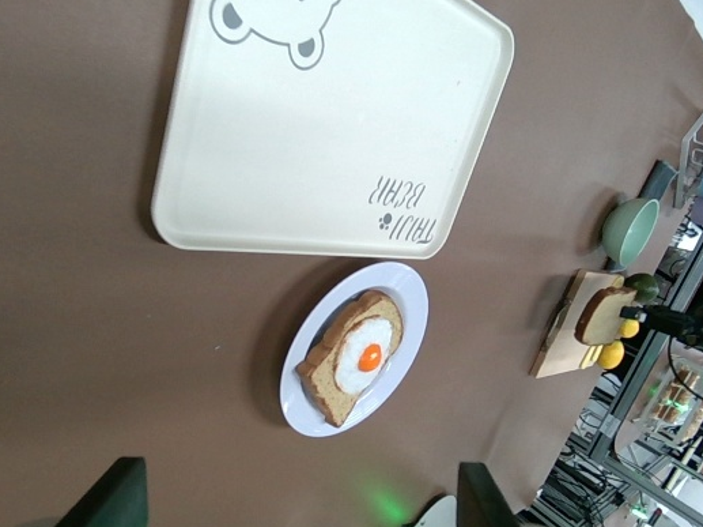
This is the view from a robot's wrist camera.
Moving forward 20 cm along where it's aimed, does the hand stay short of the slice located at (x=329, y=364)? Return JSON. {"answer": true}
what's the in-plane offset to the cream bear tray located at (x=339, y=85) from the tool tip's line
Measure in centimeters. Return JSON. Use signs: + is right and up. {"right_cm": 1.2, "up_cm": 21.2}
What move do the gripper fingers need, in their own frame, to reach the plate located at (x=396, y=279)? Measure in centimeters. Return JSON. Use signs: + is right and up and forward. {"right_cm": 7.6, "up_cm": 3.5, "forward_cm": 42.7}
Which way to the fried egg from the tool tip, left or right? Return JSON. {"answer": "right"}
am I lined up on the slice located at (x=329, y=364) to within 2 cm
Return JSON. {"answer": false}
